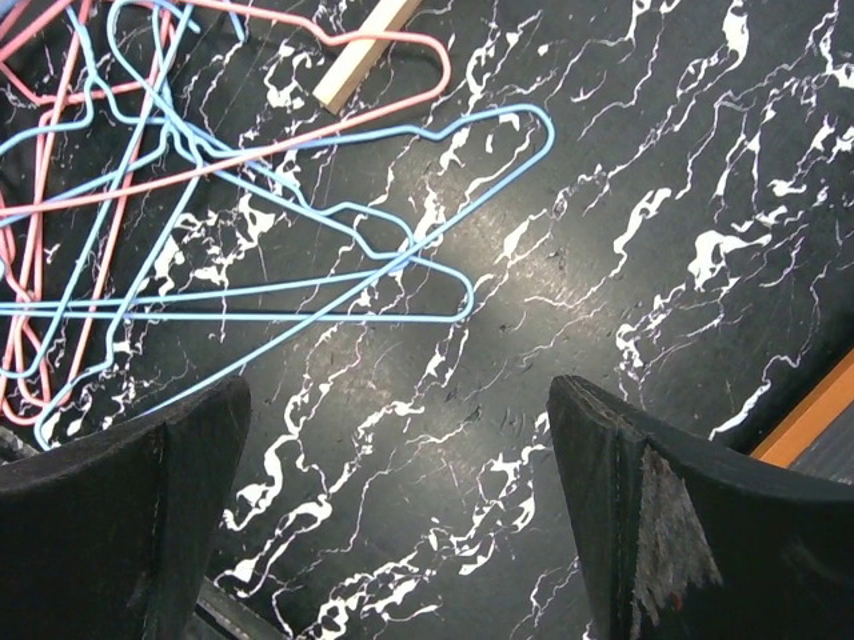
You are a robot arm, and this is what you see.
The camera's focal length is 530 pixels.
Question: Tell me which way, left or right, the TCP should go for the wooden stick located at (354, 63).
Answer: left

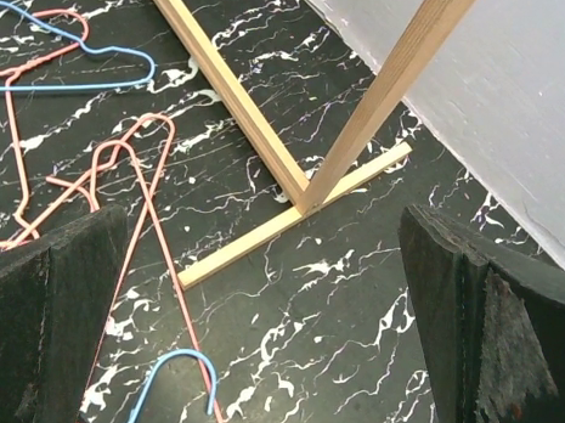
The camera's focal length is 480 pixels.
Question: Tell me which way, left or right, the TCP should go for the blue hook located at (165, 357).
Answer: left

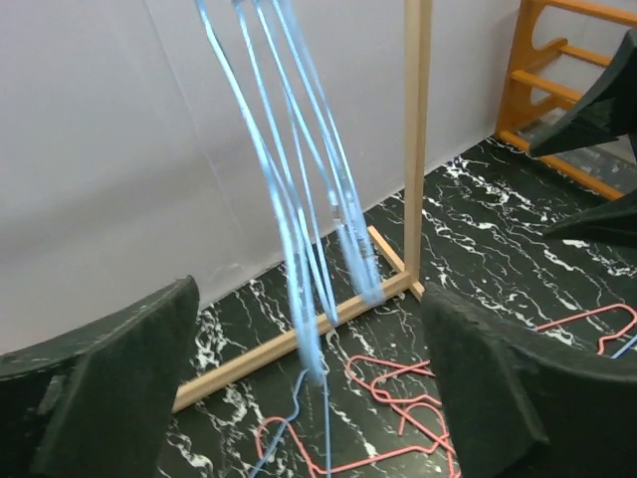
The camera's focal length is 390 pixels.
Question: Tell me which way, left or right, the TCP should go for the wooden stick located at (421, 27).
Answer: right

